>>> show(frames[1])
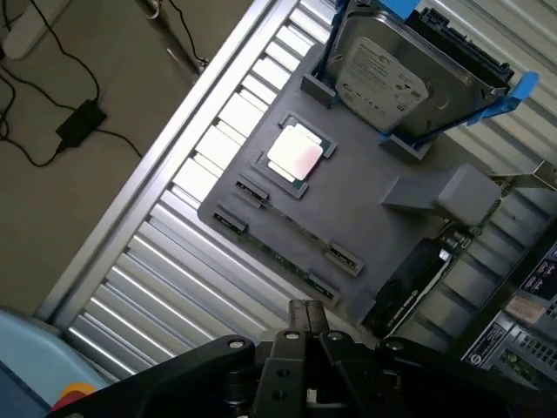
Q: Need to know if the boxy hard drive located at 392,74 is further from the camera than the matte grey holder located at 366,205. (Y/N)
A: N
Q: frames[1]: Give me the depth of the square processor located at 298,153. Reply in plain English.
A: The camera sees the square processor located at 298,153 at a depth of 32.0 centimeters.
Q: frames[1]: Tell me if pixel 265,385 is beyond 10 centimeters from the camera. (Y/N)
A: N
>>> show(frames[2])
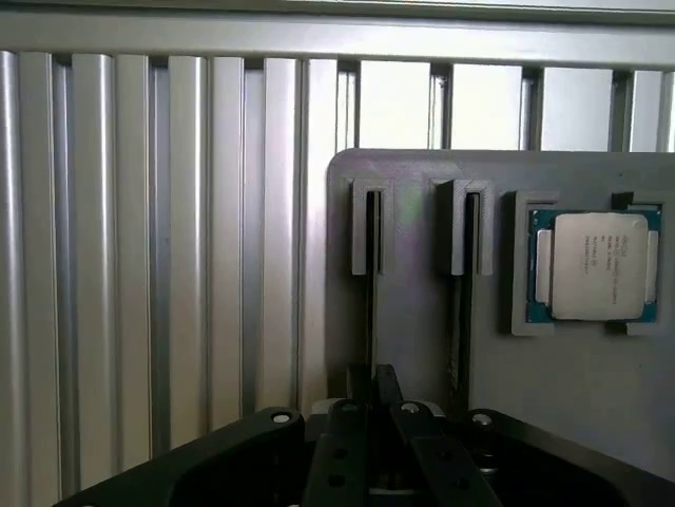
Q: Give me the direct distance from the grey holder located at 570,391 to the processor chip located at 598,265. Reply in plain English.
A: As the crow flies, the grey holder located at 570,391 to the processor chip located at 598,265 is 5.7 centimeters.
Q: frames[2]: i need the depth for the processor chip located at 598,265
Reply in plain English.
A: Seen from the camera, the processor chip located at 598,265 lies at a depth of 16.1 centimeters.
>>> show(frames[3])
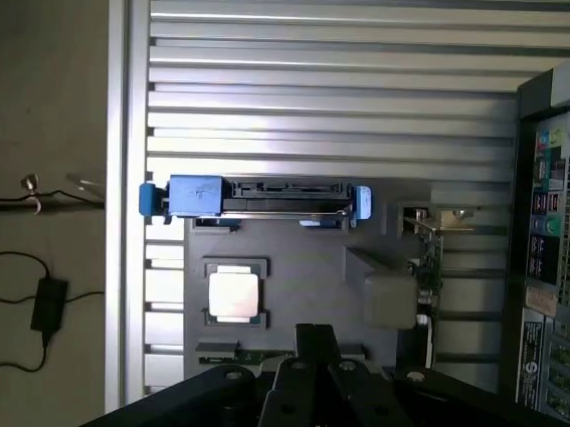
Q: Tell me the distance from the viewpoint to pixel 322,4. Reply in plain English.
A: Relative to the camera, pixel 322,4 sits at a depth of 35.4 centimeters.
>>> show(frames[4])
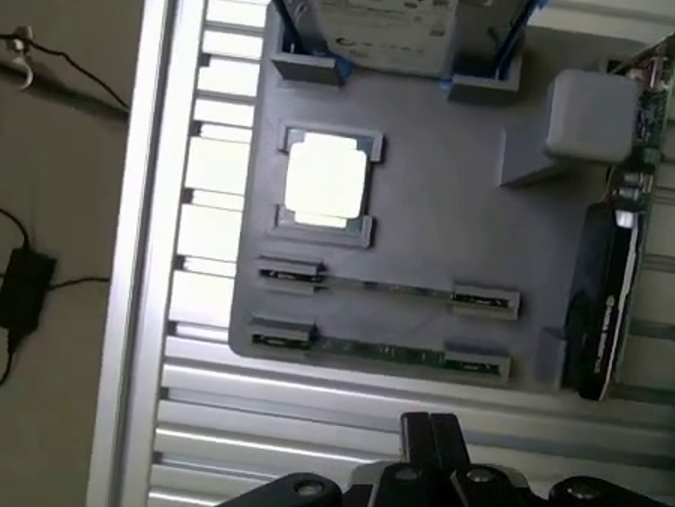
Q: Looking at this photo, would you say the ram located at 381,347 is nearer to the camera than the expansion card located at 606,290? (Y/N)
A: N
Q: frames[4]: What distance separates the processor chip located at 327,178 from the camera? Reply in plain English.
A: The picture puts the processor chip located at 327,178 at a depth of 32.6 centimeters.
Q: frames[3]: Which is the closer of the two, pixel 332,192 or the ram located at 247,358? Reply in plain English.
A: Checking pixel 332,192 against the ram located at 247,358, the one with less depth is pixel 332,192.
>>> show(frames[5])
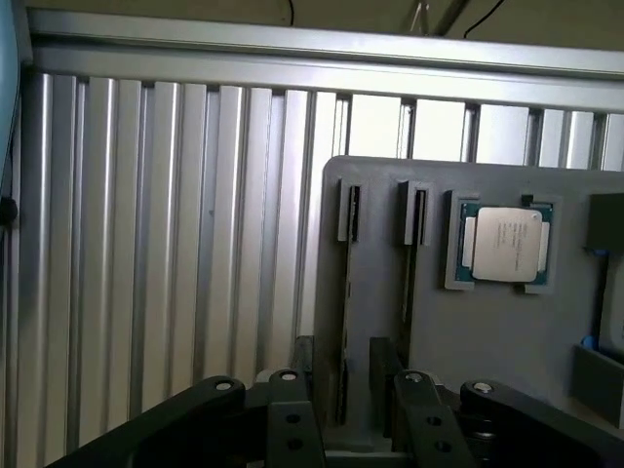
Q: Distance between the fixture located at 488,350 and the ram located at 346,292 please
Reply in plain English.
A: Going straight from the fixture located at 488,350 to the ram located at 346,292 covers 10.1 centimeters.
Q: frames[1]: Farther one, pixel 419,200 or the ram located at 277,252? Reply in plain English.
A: For pixel 419,200 versus the ram located at 277,252, the deeper object is the ram located at 277,252.
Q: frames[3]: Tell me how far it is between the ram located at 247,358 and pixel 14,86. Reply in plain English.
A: The ram located at 247,358 and pixel 14,86 are 131.8 centimeters apart.
